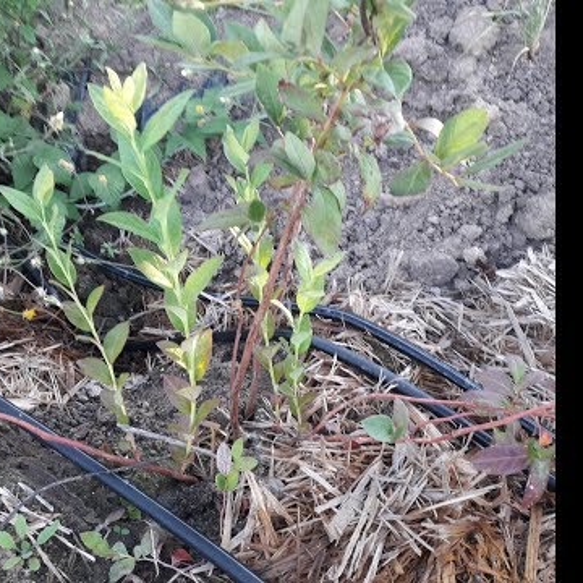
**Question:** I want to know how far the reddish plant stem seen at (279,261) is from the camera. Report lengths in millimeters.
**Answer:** Approximately 942 mm.

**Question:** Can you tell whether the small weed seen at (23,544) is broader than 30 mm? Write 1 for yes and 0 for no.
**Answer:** 1

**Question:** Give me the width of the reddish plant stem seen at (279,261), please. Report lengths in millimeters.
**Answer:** Something like 8 mm.

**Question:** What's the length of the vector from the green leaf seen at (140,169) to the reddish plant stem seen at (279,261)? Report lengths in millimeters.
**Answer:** Estimated: 135 mm.

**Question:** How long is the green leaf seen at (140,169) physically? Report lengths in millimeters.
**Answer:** Probably 56 mm.

